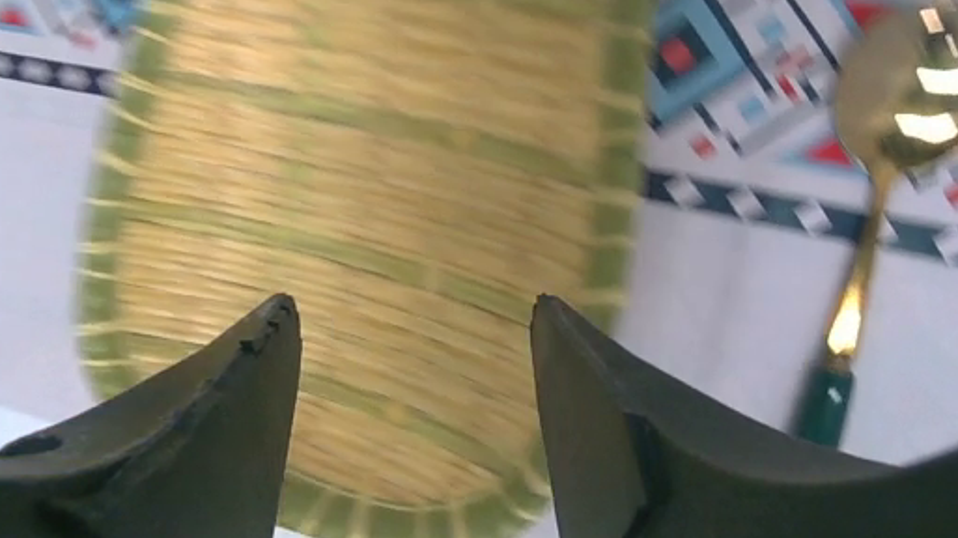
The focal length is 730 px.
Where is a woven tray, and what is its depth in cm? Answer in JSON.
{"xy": [380, 88], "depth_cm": 22.6}
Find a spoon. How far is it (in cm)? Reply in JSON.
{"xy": [919, 90], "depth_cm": 17.8}
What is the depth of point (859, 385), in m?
0.208
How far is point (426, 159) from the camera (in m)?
0.228
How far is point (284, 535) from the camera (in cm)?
26.4
